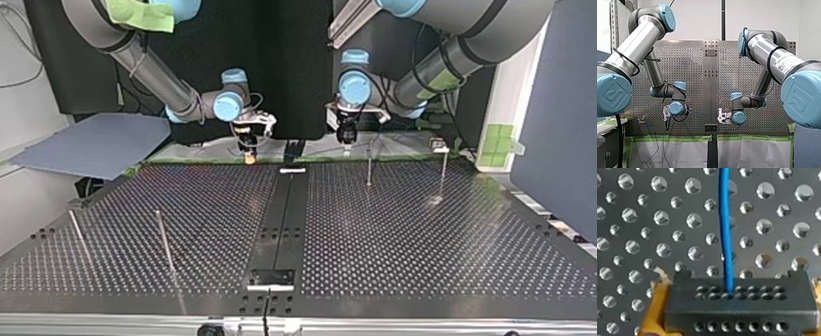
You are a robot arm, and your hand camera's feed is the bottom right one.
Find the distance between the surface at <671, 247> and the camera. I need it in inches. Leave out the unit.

9.7

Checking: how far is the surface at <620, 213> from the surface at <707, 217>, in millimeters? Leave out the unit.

53

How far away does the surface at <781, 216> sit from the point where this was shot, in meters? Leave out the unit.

0.220

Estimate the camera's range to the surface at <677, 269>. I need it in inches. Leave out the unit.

10.0

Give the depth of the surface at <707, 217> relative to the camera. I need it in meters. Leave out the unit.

0.233

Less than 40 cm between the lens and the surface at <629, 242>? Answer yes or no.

Yes

